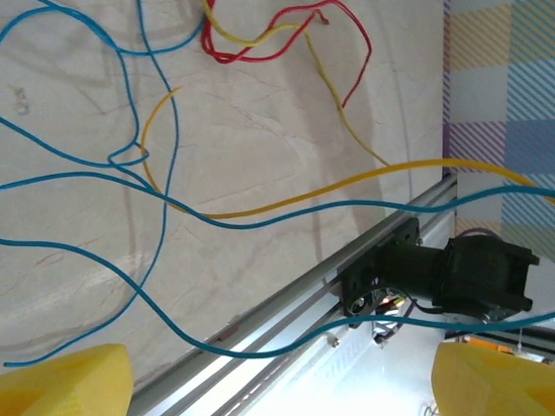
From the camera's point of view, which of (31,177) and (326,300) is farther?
(326,300)

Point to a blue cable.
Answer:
(225,350)

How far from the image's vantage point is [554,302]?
14.50 inches

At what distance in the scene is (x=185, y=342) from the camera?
0.26m

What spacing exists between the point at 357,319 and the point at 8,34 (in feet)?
1.23

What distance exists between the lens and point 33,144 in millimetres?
179

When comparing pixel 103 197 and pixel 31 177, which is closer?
pixel 31 177

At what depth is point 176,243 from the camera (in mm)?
246

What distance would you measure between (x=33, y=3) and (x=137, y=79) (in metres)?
0.06

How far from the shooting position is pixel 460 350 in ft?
0.27

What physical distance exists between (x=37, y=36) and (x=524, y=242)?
0.74m

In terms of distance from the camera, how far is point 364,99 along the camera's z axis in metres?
0.42

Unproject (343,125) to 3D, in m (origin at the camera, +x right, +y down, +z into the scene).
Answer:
(0.064, -0.080, 0.389)

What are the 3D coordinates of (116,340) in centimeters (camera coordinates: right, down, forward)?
(-9.0, 7.4, 21.9)

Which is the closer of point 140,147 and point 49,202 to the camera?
point 49,202

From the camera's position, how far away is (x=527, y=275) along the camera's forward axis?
0.38 meters

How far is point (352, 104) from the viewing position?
15.71 inches

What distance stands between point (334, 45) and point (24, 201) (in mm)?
289
